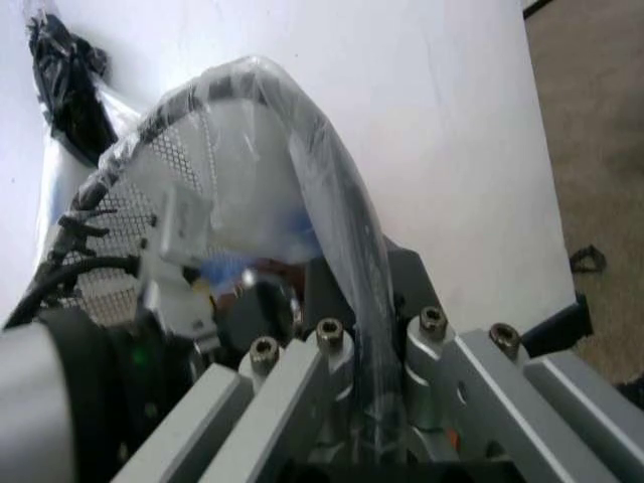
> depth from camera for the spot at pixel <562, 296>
approx. 50.3 centimetres
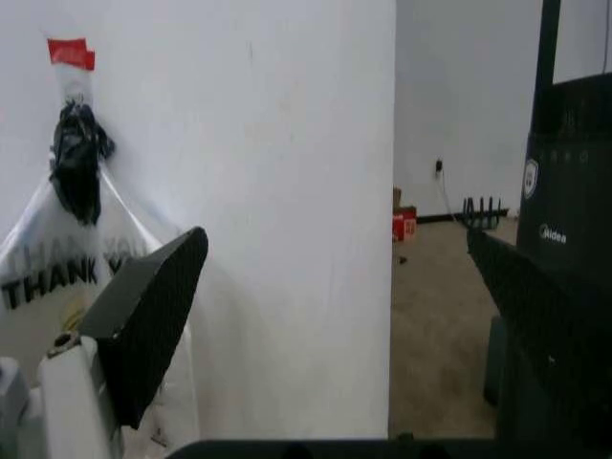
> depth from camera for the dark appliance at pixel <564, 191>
approx. 40.4 centimetres
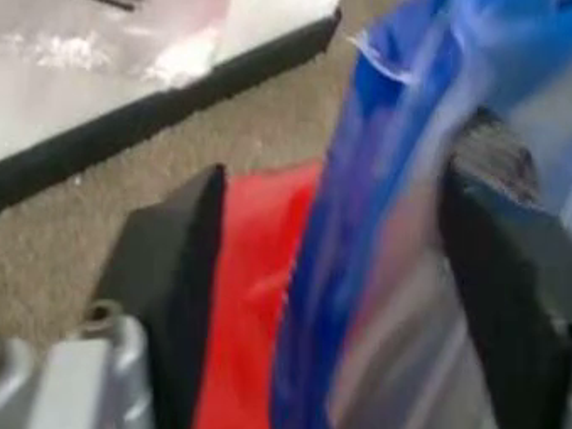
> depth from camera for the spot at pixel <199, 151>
approx. 60.3 centimetres
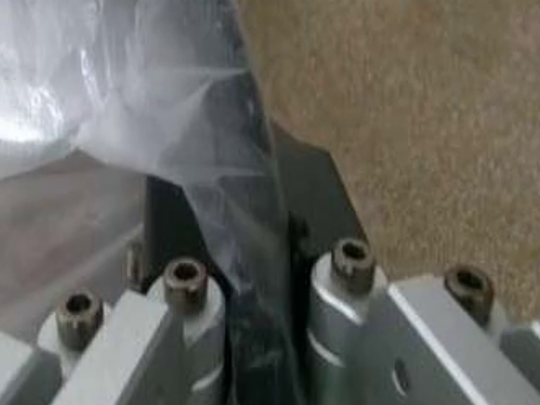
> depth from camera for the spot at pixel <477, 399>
approx. 7.2 centimetres
